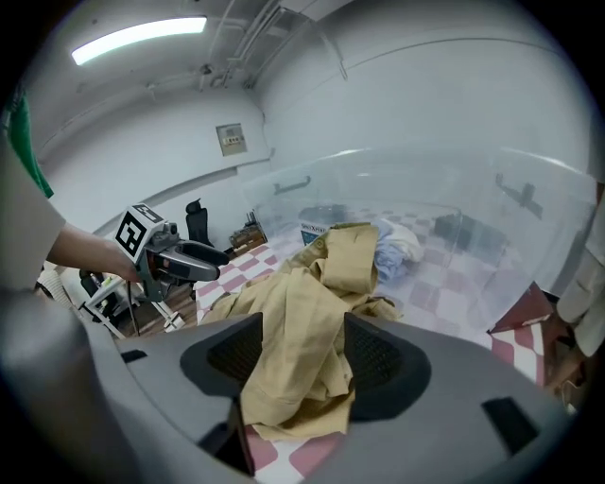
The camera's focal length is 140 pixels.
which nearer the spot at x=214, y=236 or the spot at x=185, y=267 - The spot at x=185, y=267
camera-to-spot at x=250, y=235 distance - 248.7 centimeters
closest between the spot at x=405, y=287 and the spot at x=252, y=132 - The spot at x=405, y=287
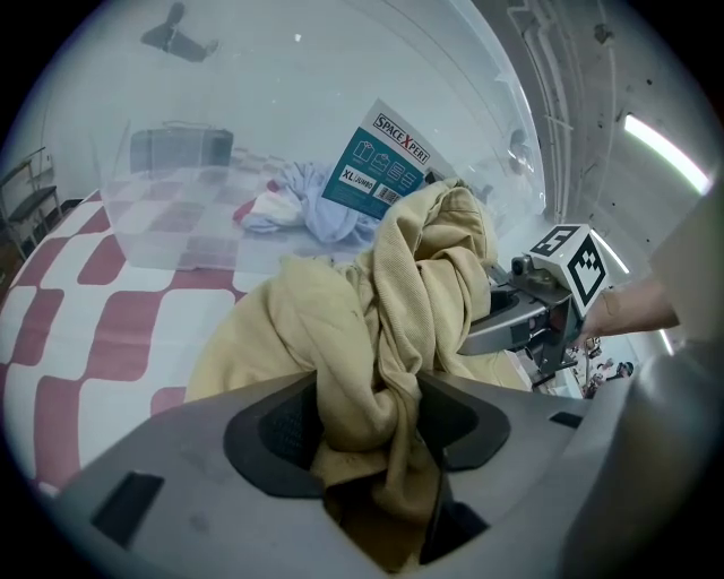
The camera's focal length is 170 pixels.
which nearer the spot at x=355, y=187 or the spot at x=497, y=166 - The spot at x=355, y=187
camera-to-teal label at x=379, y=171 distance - 13.5 centimeters
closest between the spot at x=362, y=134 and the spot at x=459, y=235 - The spot at x=362, y=134
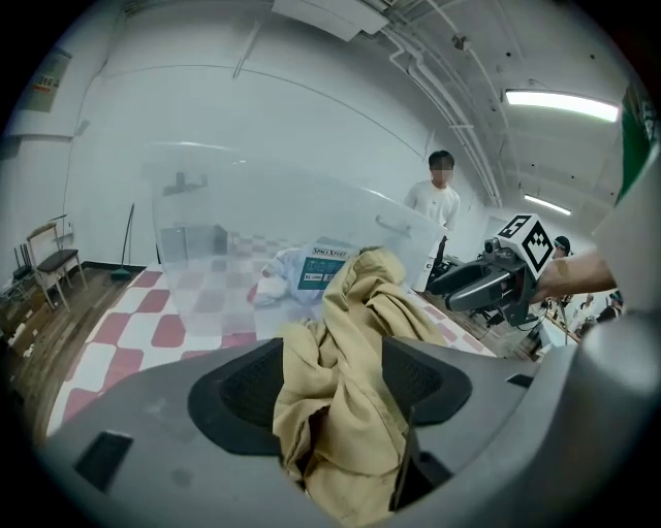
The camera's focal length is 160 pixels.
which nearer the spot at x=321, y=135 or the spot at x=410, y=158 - The spot at x=321, y=135
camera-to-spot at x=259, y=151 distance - 117.6 centimeters
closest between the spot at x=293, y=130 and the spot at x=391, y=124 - The spot at x=293, y=130
